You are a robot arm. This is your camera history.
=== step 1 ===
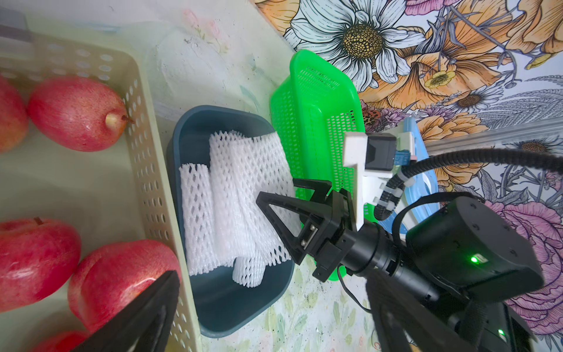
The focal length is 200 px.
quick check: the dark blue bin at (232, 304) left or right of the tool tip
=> Left.
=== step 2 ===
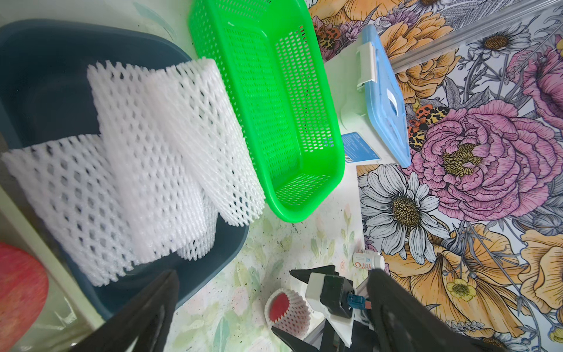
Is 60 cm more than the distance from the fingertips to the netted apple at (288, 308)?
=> Yep.
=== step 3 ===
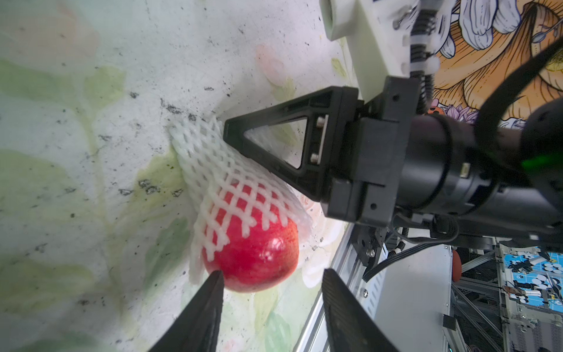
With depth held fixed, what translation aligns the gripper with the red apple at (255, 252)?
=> Left by 1.0 cm, up by 1.2 cm.
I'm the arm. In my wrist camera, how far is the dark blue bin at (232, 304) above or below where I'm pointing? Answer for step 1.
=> Down by 17.4 cm.
